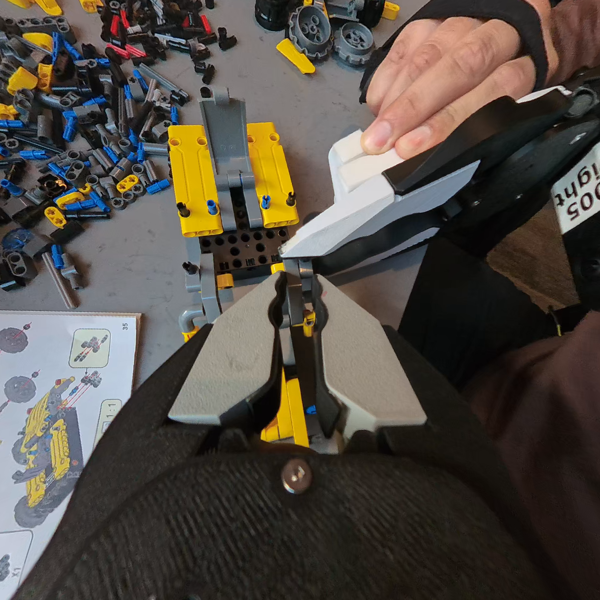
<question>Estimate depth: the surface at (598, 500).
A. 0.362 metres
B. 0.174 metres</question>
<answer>B. 0.174 metres</answer>
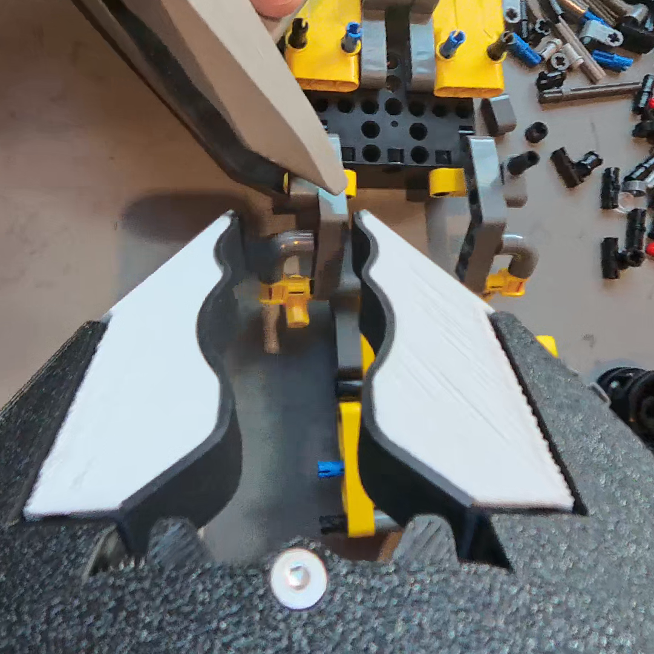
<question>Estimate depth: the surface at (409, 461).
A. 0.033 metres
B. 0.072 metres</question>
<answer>B. 0.072 metres</answer>
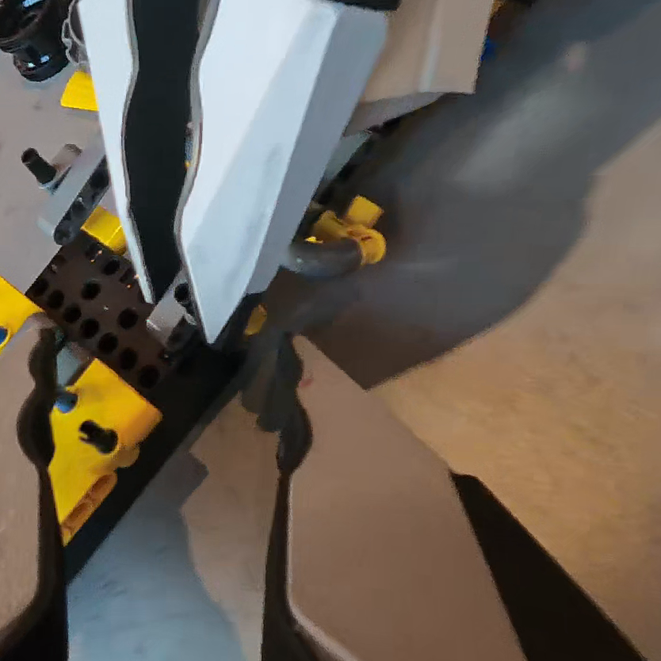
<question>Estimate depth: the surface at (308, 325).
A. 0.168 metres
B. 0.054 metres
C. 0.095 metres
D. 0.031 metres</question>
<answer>A. 0.168 metres</answer>
